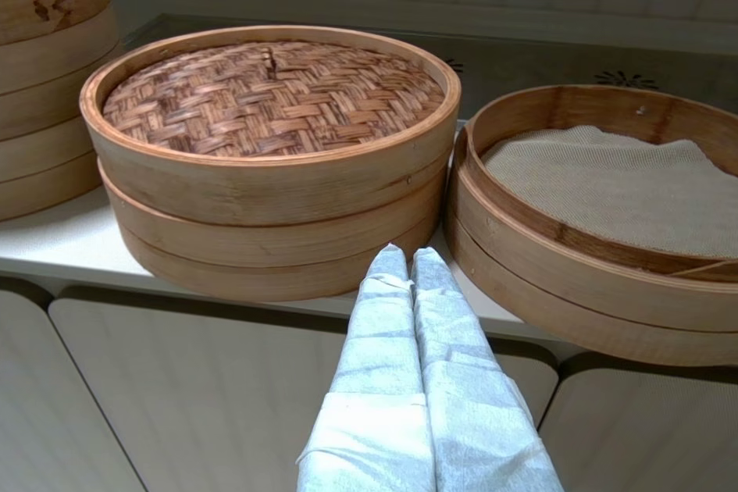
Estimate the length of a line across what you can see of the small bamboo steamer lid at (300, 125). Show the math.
Actual span ≈ 21.9 cm
Endpoints: (88, 125), (454, 125)
Span in the image = 454 - 88 = 366 px
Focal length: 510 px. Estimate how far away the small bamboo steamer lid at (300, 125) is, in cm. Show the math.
Distance from the camera = focal length × actual span / span in the image = 510 × 21.9 / 366 = 30.5 cm
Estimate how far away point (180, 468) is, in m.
0.538
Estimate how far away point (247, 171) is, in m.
0.272
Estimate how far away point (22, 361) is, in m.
0.443
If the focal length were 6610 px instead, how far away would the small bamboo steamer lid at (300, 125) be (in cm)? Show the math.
Distance from the camera = focal length × actual span / span in the image = 6610 × 21.9 / 366 = 395.5 cm
